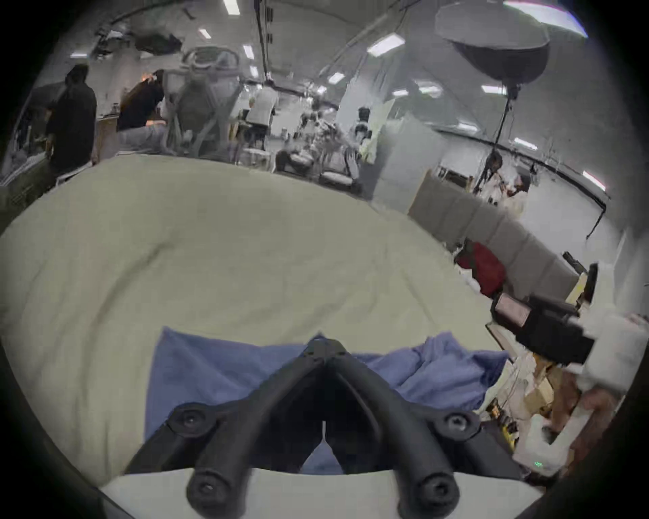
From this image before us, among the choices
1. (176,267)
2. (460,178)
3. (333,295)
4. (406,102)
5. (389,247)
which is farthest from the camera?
(406,102)

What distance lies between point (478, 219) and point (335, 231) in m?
0.794

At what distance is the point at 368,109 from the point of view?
2341mm

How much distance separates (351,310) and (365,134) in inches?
116.36

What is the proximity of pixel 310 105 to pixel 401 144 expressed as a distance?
1845 mm

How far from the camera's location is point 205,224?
363 mm

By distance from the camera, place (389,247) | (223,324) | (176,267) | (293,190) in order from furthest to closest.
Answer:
(293,190) → (389,247) → (176,267) → (223,324)

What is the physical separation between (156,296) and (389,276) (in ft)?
1.565

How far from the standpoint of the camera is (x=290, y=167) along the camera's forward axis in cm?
331.5

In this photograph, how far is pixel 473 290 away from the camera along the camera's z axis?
62.4cm

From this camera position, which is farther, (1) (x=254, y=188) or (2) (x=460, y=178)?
(2) (x=460, y=178)

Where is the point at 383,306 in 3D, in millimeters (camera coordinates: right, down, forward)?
(116, 91, 362)

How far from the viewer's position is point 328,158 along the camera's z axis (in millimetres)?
3523

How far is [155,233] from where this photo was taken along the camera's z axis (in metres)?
0.278

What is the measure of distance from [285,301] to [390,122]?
383.2 centimetres

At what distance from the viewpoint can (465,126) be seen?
4.970 meters

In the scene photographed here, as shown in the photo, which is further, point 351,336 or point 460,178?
point 460,178

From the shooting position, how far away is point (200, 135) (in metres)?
0.803

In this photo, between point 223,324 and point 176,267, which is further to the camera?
point 176,267

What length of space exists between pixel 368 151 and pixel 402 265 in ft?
11.168

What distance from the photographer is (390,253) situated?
583 mm

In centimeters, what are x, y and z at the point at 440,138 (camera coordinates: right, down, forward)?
(200.3, -211.4, 250.8)

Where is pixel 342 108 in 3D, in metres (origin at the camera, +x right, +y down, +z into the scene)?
(0.508, -4.379, 4.431)
